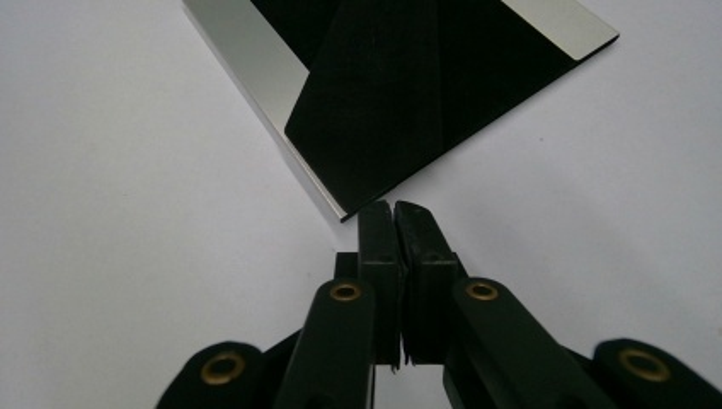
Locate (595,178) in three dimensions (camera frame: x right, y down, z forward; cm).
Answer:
(9.7, -1.1, 15.2)

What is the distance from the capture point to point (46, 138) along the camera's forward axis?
0.570 feet

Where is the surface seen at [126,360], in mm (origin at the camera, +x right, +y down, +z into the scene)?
(-85, 57, 134)

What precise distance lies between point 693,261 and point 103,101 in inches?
10.42

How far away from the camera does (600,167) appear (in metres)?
0.153

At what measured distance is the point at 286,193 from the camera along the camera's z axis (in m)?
0.156

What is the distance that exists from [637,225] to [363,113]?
118mm

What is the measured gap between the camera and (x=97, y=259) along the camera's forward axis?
15.0 centimetres

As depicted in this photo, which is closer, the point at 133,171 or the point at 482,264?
the point at 482,264

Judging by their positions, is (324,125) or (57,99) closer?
(324,125)

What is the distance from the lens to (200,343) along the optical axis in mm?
135

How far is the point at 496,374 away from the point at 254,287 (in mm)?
109

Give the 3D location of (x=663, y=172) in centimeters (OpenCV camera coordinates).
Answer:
(12.5, -1.3, 15.1)

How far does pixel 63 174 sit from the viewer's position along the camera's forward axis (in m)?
0.166

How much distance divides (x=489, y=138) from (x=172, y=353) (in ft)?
0.499

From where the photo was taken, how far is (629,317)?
0.131m

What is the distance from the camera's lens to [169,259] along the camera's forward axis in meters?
0.148

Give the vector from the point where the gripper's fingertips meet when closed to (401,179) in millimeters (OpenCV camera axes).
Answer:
(8, -16, 37)

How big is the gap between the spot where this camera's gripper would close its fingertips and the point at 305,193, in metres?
0.055

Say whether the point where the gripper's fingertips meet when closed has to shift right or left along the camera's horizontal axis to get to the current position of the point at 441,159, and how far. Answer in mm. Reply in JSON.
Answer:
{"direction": "right", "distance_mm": 26}

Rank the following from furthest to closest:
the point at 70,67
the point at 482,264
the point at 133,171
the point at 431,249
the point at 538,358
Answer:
the point at 70,67, the point at 133,171, the point at 482,264, the point at 431,249, the point at 538,358

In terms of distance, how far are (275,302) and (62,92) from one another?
0.156 m

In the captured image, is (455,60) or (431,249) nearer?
(431,249)

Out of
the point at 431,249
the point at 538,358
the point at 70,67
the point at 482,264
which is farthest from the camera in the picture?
the point at 70,67

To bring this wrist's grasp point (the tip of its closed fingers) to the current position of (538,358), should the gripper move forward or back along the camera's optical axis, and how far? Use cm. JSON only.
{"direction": "back", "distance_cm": 6.0}

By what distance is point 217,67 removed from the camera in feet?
0.605

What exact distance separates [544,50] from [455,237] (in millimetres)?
102
